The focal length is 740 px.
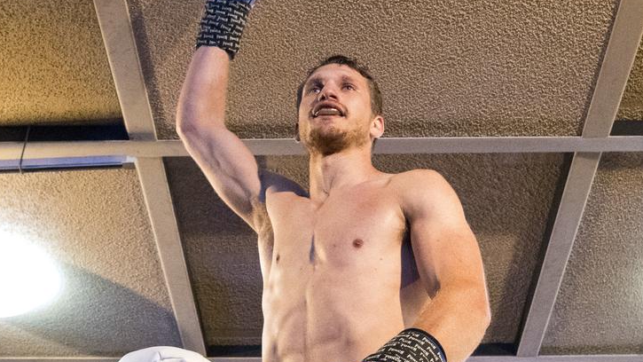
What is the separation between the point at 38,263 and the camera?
8.34 feet

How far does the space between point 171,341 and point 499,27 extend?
170 centimetres

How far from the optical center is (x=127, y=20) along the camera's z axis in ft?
6.48

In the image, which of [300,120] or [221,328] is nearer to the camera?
[300,120]

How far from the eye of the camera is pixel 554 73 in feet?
6.91

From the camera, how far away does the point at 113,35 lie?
6.55 ft

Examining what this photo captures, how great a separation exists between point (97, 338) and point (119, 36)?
4.30 feet

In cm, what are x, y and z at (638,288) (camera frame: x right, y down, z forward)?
(114, 39, 265)

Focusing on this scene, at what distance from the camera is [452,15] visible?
79.0 inches

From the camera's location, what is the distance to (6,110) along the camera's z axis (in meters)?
2.22

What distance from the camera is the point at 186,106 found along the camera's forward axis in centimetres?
188

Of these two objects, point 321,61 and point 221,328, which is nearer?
point 321,61

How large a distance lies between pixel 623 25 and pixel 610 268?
0.95 metres

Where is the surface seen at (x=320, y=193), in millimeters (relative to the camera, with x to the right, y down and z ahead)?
(-3, 35, 1968)

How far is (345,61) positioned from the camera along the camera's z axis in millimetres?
1985

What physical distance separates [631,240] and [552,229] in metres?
0.30

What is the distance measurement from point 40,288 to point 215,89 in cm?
120

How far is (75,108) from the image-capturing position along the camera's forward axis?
7.23 ft

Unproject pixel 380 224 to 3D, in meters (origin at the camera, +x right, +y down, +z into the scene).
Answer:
(0.14, 0.10, 1.77)

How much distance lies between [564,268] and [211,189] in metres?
1.24

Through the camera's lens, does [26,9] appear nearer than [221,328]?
Yes
